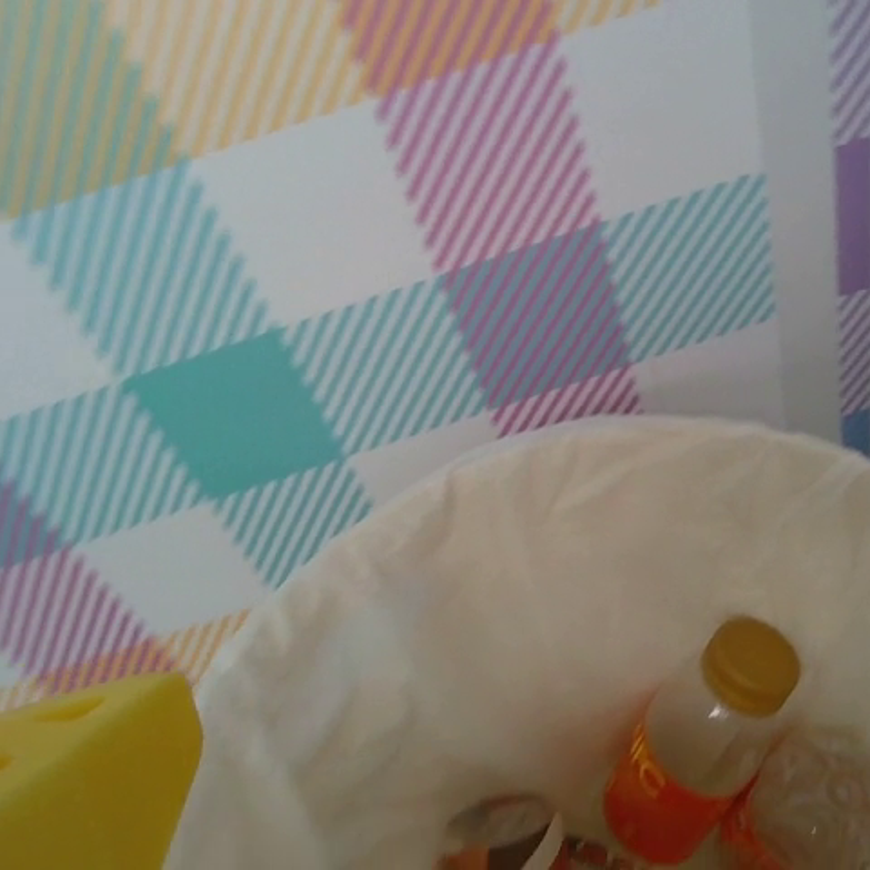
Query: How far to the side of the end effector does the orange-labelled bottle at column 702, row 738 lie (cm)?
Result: right by 7
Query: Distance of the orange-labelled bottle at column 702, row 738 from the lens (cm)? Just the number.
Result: 32
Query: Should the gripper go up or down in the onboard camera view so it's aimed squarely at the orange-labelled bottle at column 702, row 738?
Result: down
